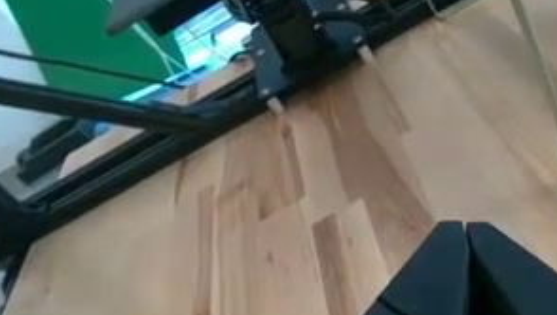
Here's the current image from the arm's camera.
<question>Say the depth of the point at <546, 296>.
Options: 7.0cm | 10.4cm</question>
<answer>7.0cm</answer>
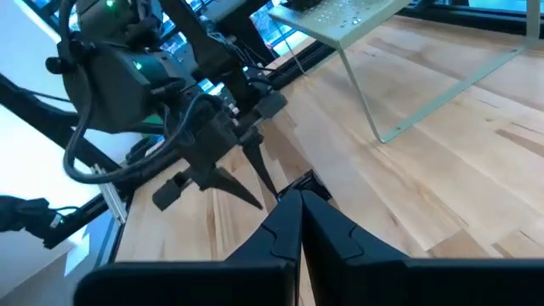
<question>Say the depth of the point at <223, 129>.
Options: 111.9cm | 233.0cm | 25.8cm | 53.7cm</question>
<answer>25.8cm</answer>
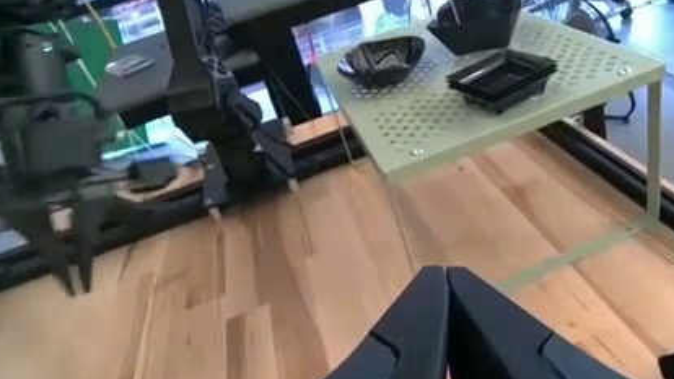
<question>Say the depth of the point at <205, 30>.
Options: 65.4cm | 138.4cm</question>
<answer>65.4cm</answer>
